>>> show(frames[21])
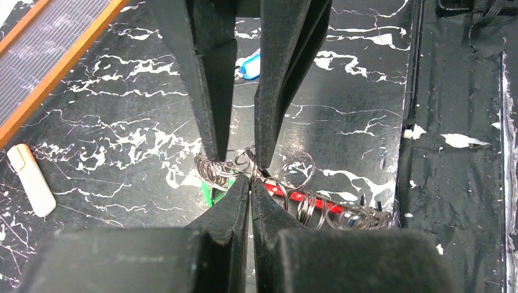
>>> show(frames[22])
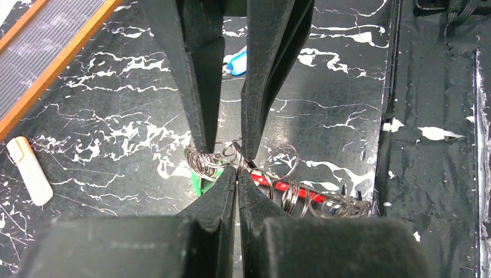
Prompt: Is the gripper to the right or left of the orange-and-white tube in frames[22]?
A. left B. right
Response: B

